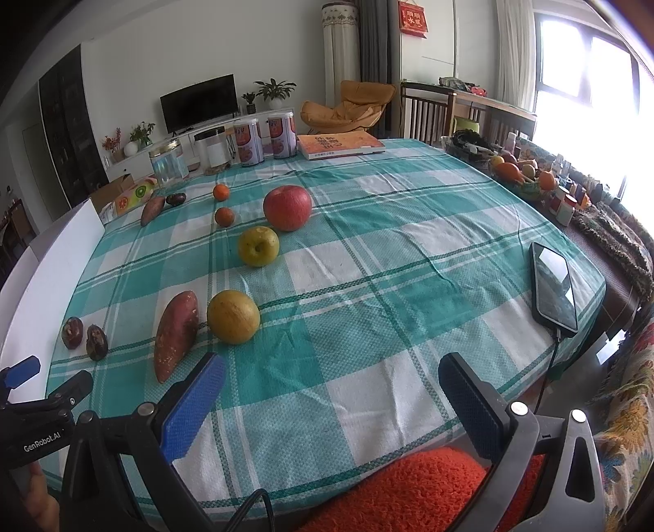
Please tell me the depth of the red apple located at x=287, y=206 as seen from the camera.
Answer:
31.1 centimetres
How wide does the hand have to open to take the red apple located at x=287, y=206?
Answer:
6.5 centimetres
